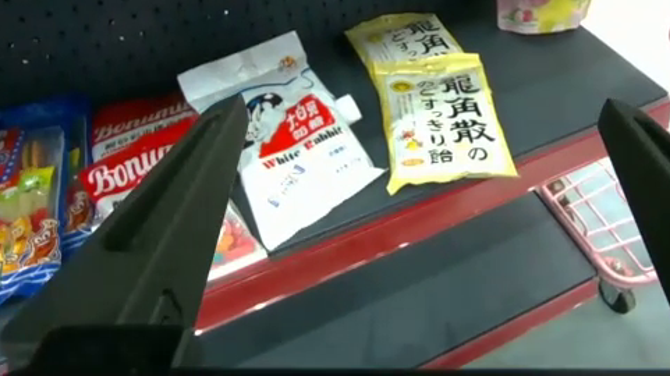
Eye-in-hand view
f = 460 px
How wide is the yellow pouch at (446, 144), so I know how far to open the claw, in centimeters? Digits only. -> 12.2
